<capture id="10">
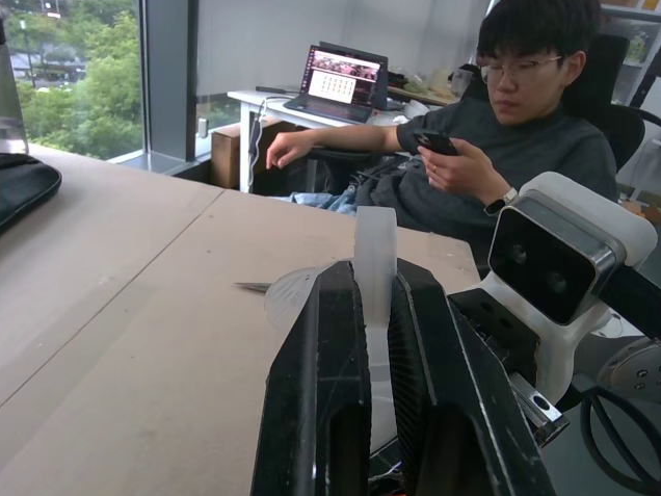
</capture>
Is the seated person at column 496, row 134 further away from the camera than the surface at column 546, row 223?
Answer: yes
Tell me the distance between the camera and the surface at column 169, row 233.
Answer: approx. 46.6 centimeters
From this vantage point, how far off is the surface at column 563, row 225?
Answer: approx. 14.0 centimeters
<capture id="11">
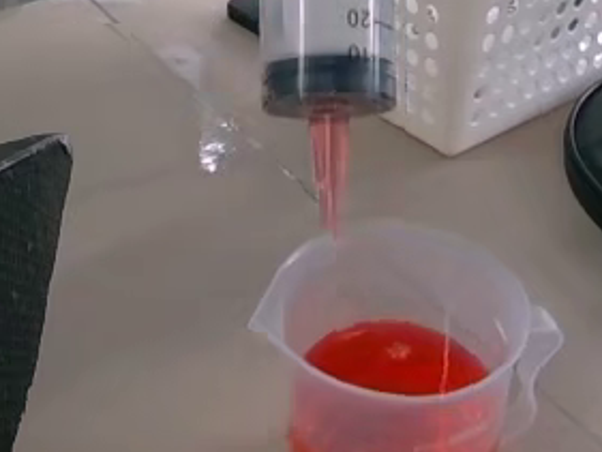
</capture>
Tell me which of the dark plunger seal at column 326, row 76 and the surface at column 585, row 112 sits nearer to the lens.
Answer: the dark plunger seal at column 326, row 76
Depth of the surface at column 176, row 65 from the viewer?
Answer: approx. 52.7 centimeters
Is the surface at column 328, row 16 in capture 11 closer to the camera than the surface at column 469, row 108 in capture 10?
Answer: yes
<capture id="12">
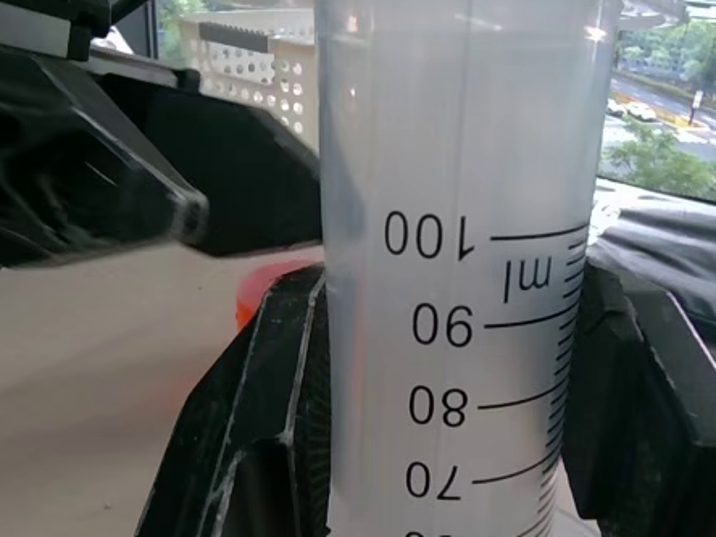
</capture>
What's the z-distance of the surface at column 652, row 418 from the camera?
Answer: approx. 6.6 centimeters
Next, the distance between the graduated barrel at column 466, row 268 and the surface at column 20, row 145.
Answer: approx. 6.3 centimeters
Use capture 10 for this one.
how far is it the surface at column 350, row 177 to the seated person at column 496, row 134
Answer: approx. 35.2 centimeters
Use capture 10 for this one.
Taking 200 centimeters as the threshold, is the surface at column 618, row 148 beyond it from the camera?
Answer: no
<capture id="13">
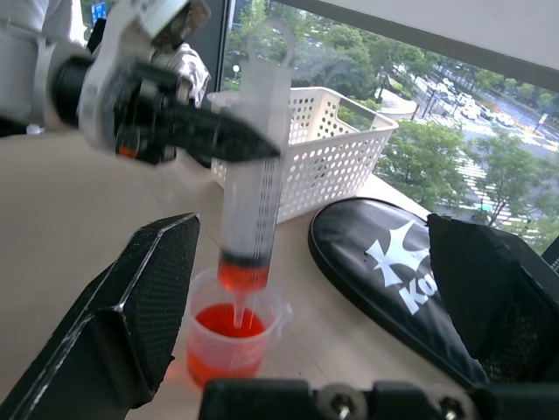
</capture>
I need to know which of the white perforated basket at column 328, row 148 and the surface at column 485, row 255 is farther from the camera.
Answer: the white perforated basket at column 328, row 148
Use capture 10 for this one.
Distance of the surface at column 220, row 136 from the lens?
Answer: approx. 124.5 centimeters
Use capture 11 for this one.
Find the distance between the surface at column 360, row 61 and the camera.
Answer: approx. 20.6 centimeters
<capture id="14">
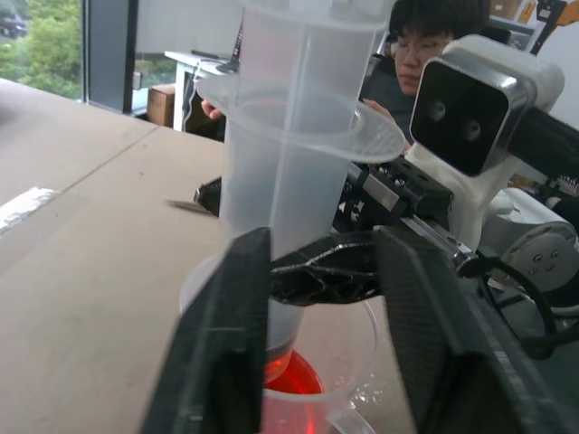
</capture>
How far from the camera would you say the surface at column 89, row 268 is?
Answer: approx. 27.1 centimeters
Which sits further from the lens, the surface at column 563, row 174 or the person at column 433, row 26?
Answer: the person at column 433, row 26
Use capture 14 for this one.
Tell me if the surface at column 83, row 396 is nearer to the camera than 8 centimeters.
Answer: no
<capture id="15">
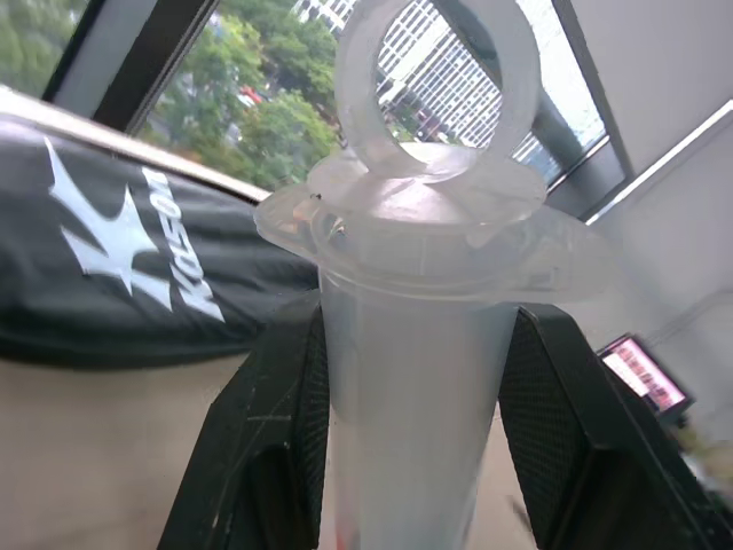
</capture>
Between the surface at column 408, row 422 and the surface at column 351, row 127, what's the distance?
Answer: approx. 5.4 centimeters
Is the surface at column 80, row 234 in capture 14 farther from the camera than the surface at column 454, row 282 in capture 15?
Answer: yes
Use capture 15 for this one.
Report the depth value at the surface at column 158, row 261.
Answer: approx. 34.2 centimeters
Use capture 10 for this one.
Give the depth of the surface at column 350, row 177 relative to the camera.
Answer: approx. 103.4 centimeters
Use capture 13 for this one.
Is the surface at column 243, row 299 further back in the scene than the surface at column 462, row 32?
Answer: no
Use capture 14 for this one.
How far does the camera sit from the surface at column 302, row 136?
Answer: approx. 9.5 centimeters
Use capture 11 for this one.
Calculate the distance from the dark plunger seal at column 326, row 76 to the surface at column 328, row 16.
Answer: approx. 1.5 centimeters
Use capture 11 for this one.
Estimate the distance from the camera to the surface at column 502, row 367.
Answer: approx. 23.0 centimeters
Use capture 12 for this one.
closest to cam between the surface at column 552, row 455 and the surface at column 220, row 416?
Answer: the surface at column 220, row 416
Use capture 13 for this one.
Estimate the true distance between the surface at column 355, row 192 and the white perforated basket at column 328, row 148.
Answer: approx. 14.6 centimeters
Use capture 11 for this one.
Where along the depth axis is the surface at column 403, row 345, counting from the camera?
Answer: approx. 25.8 centimeters
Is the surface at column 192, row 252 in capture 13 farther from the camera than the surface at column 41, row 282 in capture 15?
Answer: no
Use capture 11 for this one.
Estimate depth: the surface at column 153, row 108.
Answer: approx. 47.8 centimeters
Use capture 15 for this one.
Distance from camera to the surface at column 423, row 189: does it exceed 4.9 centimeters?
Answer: yes
